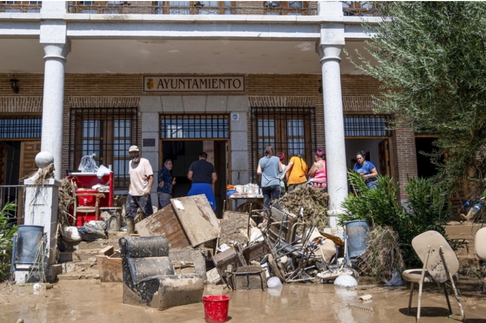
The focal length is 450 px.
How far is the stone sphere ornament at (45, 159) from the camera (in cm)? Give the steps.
Opposite edges: (34, 160), (53, 160)
True size: about 31.7 cm
Apparent size = 53 - 34 = 19 px
Distance = focal length * true size / apparent size = 450 * 31.7 / 19 = 750.8 cm
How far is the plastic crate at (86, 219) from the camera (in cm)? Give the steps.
Opposite edges: (76, 220), (95, 220)
True size: about 38.8 cm
Apparent size = 95 - 76 = 19 px
Distance = focal length * true size / apparent size = 450 * 38.8 / 19 = 918.9 cm
